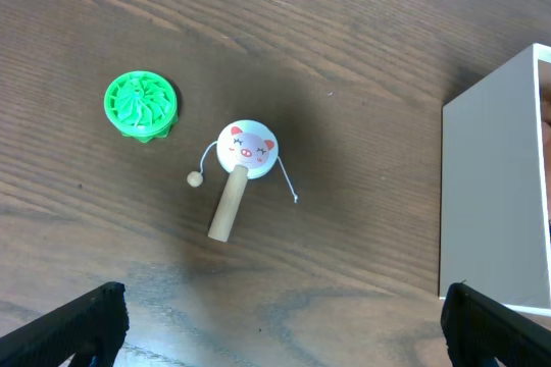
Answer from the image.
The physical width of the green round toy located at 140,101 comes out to 5 centimetres.
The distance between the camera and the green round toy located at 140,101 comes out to 24 centimetres.
